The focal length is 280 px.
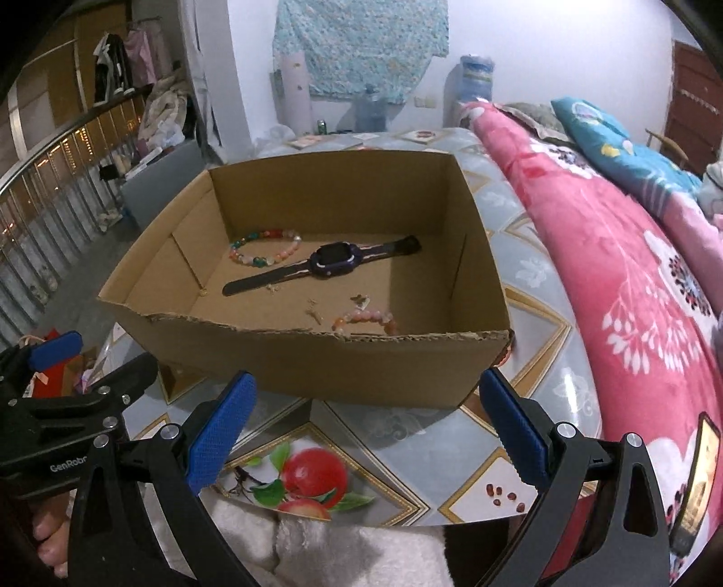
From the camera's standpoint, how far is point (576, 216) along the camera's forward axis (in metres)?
0.30

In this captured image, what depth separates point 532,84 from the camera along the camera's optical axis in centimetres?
133.6

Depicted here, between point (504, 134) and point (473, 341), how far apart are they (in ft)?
2.11

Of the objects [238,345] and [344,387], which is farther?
[344,387]

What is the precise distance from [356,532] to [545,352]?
20.6 centimetres

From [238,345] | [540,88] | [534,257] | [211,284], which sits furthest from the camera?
[540,88]

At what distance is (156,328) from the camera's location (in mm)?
149

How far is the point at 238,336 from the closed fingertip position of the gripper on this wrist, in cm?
7.2

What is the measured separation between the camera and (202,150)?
5.246 ft

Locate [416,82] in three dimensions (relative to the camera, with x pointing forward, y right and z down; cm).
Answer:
(163.5, 36.2, -164.2)

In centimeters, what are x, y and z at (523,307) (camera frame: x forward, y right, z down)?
(23.3, 14.5, 1.0)

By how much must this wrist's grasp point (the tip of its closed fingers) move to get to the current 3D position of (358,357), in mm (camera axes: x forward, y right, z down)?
(6, -6, -7)

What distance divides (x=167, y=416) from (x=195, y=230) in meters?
0.22

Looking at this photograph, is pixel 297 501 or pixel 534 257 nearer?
pixel 297 501

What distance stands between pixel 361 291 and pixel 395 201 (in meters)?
0.12

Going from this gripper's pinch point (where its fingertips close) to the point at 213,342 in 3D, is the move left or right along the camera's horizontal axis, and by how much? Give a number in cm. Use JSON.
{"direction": "left", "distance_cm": 9.5}

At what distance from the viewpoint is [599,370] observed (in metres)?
0.18

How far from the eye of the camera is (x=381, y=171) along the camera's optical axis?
289 mm

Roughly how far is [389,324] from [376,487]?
0.15m

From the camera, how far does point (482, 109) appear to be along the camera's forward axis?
0.67 metres

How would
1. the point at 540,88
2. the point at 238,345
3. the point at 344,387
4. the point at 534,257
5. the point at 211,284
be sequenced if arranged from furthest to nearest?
the point at 540,88 → the point at 211,284 → the point at 534,257 → the point at 344,387 → the point at 238,345

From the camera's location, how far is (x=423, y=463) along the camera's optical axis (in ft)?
0.56

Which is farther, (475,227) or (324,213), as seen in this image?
(324,213)

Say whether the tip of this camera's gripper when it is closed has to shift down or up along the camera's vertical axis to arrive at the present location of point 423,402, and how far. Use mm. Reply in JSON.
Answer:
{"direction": "down", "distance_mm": 38}

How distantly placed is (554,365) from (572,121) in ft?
2.39

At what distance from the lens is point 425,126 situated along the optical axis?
192.6 centimetres

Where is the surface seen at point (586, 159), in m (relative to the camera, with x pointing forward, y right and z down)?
(0.480, 0.554, -0.351)
